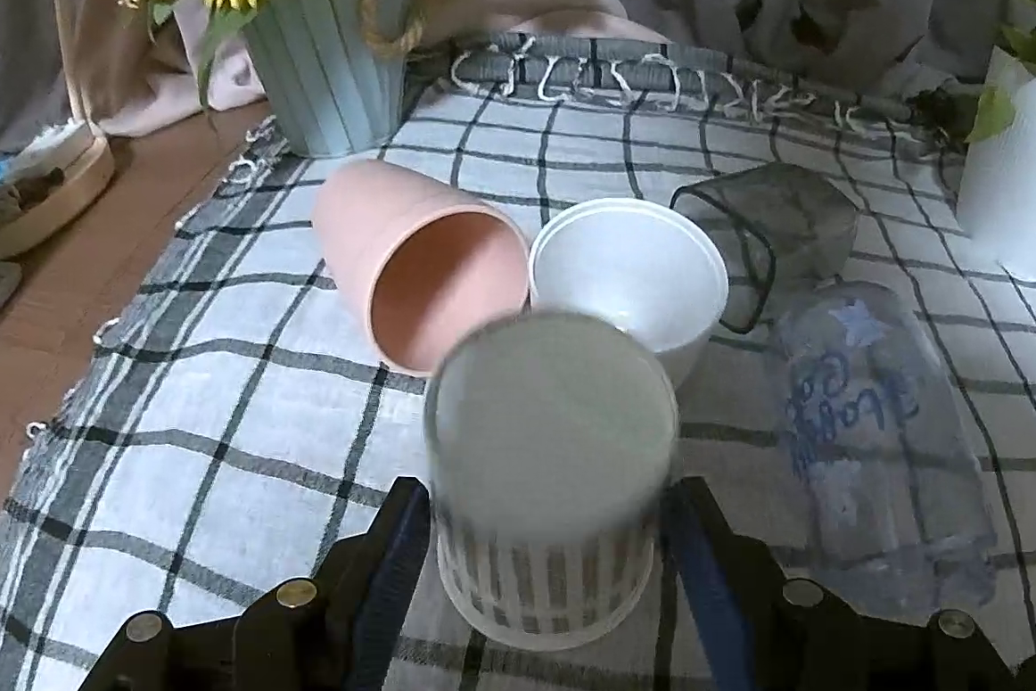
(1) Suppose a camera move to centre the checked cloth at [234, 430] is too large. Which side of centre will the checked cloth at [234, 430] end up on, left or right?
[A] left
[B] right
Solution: [B]
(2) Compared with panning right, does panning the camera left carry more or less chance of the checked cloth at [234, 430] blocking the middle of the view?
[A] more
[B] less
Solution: [A]
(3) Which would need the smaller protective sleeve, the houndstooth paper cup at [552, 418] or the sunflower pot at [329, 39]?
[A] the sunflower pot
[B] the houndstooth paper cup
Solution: [B]
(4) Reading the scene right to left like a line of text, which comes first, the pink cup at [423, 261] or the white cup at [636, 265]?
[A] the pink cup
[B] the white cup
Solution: [B]
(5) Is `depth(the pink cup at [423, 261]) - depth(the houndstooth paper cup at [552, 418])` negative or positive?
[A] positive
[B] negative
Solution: [A]
